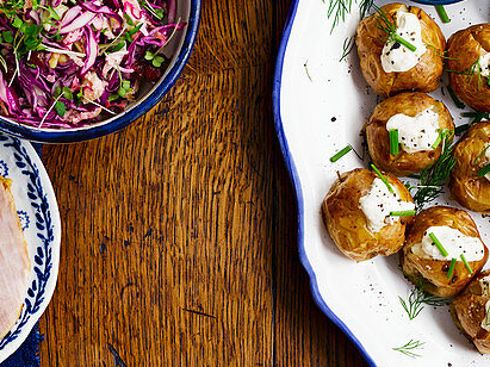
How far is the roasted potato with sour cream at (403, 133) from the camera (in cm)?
106.5
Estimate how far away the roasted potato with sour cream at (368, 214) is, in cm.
105.8
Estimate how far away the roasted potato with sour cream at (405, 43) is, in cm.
106.5
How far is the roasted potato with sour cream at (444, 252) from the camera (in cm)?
106.4
